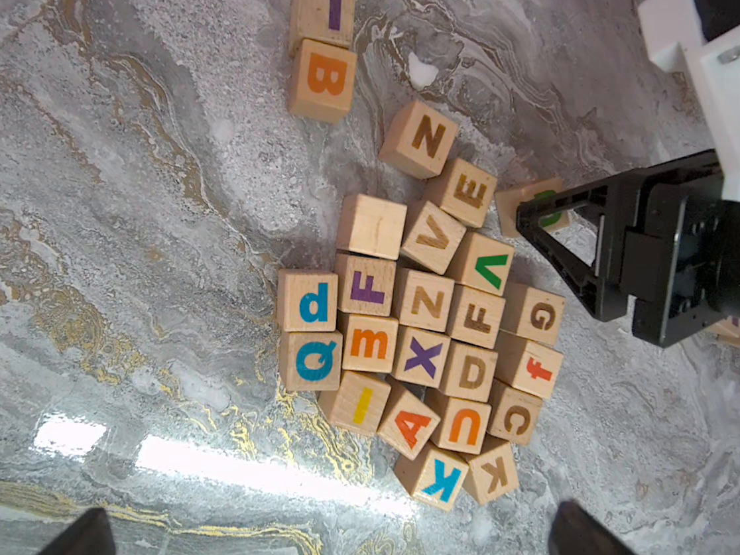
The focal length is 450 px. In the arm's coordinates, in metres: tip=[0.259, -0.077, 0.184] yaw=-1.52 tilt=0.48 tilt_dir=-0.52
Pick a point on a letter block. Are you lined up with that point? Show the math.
Letter block: pixel (460, 189)
Where the gripper would land: (253, 344)
Error right in the picture ≈ 0.114 m
Error up in the picture ≈ 0.084 m
Picture right, in the arm's axes = (cos(yaw), sin(yaw)) = (cos(-1.52), sin(-1.52)) = (0.051, -0.999)
Picture up, in the arm's axes = (-sin(yaw), cos(yaw)) = (0.999, 0.051)
Move = error right · picture right + error up · picture up = 0.114 · (0.051, -0.999) + 0.084 · (0.999, 0.051) = (0.090, -0.110) m
New position = tip + move = (0.259, -0.077) + (0.090, -0.110) = (0.349, -0.187) m
Length of the move = √(0.090² + (-0.110)²) = 0.142 m
Lined up (within 0.02 m)? 0.142 ≥ 0.02, so no
